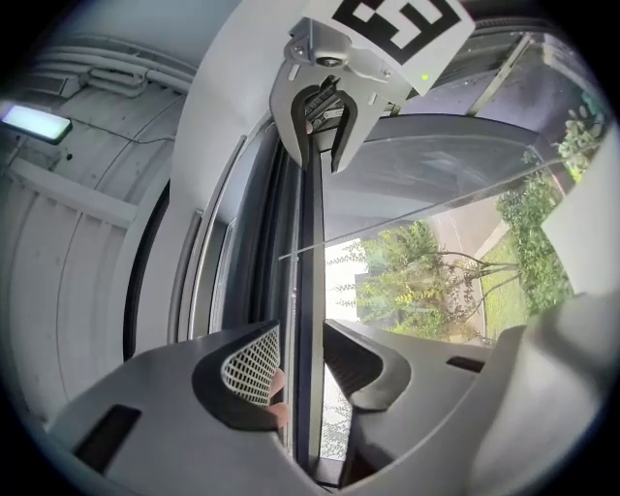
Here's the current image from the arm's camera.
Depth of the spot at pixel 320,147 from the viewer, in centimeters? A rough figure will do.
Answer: Approximately 32 cm.
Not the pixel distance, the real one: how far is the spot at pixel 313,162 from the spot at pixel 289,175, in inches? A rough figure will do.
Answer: Approximately 4 in.
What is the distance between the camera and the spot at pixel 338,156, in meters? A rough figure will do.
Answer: Approximately 0.14 m.
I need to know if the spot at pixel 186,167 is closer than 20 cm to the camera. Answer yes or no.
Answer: No.
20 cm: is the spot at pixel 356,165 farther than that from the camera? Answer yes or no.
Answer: Yes.
